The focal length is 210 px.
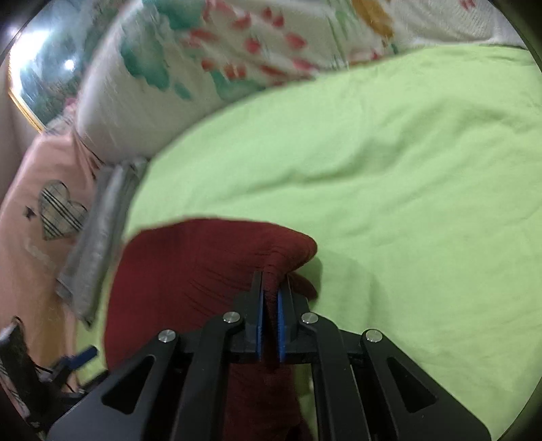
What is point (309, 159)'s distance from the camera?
21.9 cm

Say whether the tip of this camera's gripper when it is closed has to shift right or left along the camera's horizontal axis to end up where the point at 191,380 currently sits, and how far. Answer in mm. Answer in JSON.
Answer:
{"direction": "left", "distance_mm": 22}

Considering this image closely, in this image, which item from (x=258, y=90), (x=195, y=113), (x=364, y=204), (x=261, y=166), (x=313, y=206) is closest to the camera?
(x=364, y=204)

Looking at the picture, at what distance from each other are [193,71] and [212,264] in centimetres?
35.6

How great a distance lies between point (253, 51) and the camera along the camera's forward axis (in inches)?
10.34

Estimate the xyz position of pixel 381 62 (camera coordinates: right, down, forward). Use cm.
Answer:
(18.8, -26.1, 22.5)

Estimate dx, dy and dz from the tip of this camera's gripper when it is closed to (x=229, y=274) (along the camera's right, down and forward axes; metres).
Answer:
(-0.027, 0.000, 0.008)

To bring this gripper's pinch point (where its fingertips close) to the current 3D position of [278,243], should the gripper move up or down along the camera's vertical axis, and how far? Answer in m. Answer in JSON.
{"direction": "up", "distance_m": 0.022}

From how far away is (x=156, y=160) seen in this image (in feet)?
1.555

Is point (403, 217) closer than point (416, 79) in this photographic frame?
Yes

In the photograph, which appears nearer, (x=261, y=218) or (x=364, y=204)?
(x=364, y=204)

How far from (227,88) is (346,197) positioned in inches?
12.03

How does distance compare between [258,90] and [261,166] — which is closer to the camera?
[261,166]

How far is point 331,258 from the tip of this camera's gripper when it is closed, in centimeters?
6.2

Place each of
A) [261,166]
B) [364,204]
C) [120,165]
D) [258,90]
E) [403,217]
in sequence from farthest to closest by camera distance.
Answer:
[120,165]
[258,90]
[261,166]
[364,204]
[403,217]

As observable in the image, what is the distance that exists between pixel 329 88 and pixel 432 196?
0.745 feet

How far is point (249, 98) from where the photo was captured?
13.40 inches

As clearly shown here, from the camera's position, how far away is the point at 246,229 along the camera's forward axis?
17.1 centimetres

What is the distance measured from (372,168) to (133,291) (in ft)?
0.845

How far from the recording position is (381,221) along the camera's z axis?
15.2 cm

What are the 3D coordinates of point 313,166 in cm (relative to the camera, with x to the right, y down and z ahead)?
(5.0, -5.9, 21.4)

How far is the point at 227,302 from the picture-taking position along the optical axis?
122 mm

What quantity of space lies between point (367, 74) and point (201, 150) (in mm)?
317

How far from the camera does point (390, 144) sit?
0.561 ft

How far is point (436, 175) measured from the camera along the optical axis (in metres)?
0.132

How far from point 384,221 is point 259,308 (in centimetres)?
12.6

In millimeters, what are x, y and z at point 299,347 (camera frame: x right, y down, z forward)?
(12, 44, 62)
